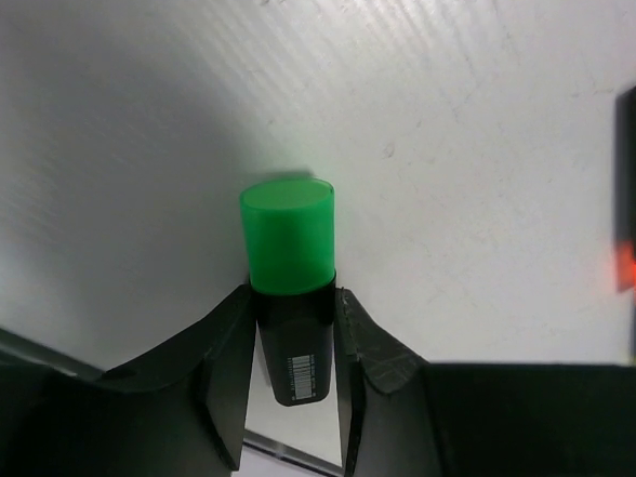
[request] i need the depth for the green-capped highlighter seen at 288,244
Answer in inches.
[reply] 4.6 inches
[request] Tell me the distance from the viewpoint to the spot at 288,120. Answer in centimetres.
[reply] 11.4 centimetres
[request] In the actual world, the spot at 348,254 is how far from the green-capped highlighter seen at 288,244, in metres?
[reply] 0.035 metres
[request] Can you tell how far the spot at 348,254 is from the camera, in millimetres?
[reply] 147 millimetres
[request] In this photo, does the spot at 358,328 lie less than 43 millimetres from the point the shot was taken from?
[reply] no
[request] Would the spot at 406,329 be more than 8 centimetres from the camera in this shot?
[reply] yes
